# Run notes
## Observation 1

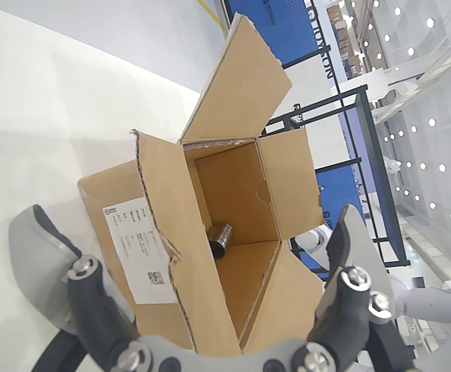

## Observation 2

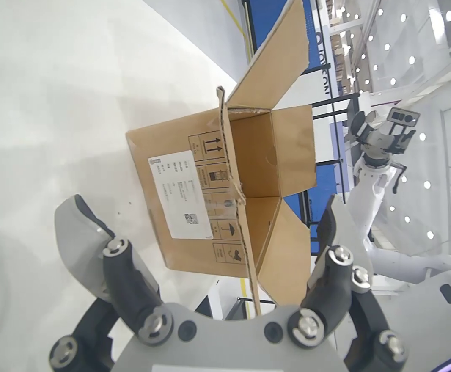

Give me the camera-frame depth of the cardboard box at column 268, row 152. About 52.7 centimetres
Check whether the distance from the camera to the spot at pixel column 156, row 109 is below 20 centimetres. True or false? False
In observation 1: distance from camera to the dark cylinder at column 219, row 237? About 51.0 centimetres
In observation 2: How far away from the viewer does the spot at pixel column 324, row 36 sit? About 287.5 centimetres
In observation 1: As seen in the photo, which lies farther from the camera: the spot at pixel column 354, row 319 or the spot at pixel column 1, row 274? The spot at pixel column 1, row 274
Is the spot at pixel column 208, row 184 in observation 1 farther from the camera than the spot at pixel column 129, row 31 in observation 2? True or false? True
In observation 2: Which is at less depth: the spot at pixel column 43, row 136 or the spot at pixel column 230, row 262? The spot at pixel column 43, row 136
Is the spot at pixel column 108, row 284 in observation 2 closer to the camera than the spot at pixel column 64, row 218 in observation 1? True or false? True
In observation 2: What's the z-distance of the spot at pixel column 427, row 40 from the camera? About 341.7 centimetres
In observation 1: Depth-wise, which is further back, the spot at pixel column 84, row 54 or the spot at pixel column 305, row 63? The spot at pixel column 305, row 63
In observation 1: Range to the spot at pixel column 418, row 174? About 565.0 centimetres
